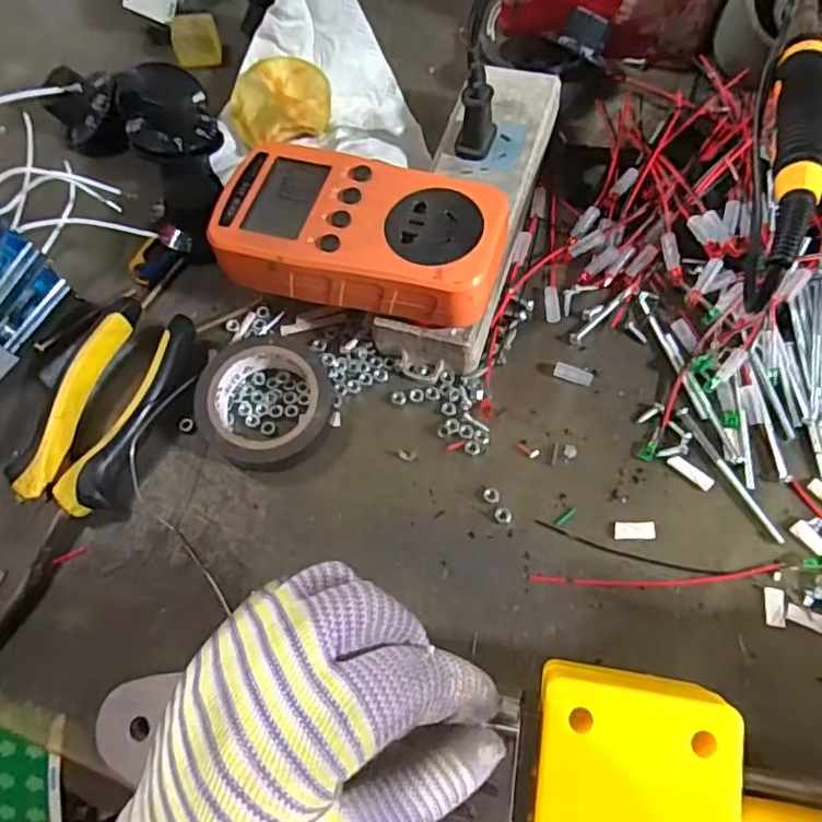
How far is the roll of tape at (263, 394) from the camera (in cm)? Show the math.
Opposite edges: (193, 402), (334, 402)
True size ≈ 6.7 cm
Apparent size = 334 - 193 = 141 px
Focal length ≈ 630 px
Depth = focal length · true size / apparent size = 630 · 6.7 / 141 = 29.9 cm
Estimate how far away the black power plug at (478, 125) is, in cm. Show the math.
Opposite edges: (484, 80), (472, 161)
True size ≈ 4.1 cm
Apparent size = √((484 - 472)² + (161 - 80)²) = 82 px
Depth = focal length · true size / apparent size = 630 · 4.1 / 82 = 31.5 cm
